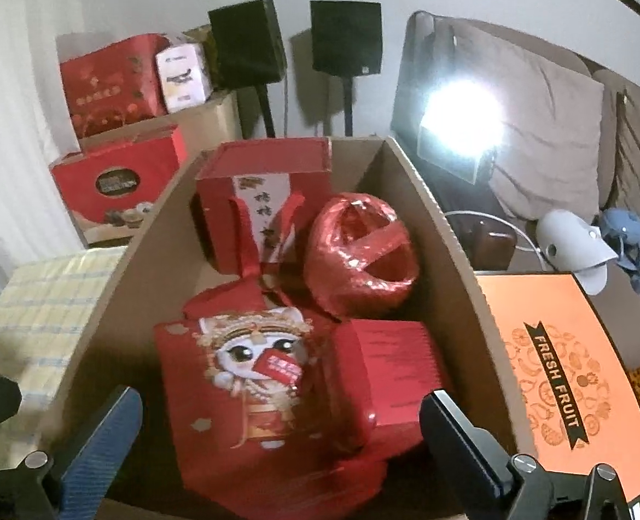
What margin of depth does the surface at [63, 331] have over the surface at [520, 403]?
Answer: 6.7 inches.
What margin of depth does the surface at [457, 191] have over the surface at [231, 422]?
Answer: 14.5 inches.
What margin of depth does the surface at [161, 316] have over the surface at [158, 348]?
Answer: 1.4 inches.
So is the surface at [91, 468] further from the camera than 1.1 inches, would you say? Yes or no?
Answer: Yes.
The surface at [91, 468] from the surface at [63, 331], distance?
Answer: 13.4 inches.
